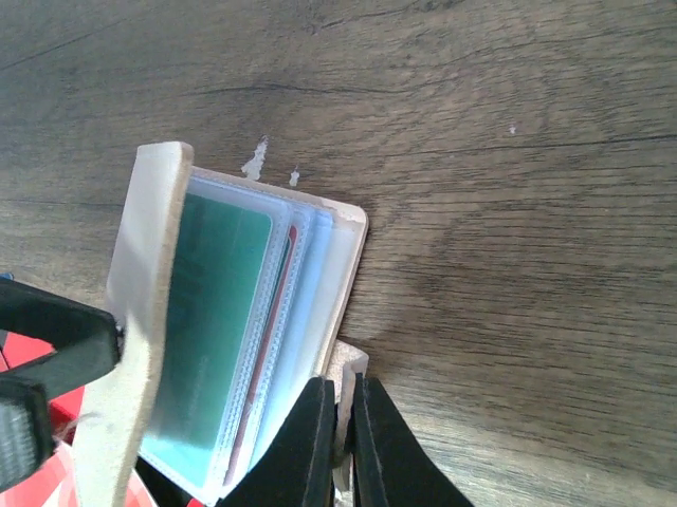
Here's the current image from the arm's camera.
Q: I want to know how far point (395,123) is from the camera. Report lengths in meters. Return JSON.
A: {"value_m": 0.124}
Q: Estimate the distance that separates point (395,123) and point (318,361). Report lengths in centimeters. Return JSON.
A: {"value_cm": 7.4}
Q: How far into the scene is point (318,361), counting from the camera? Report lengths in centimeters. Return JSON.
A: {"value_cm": 11.6}
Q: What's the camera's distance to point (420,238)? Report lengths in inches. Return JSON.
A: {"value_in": 4.7}
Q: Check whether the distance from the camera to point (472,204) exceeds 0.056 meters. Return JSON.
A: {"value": true}
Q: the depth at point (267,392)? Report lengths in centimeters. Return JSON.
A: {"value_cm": 11.6}
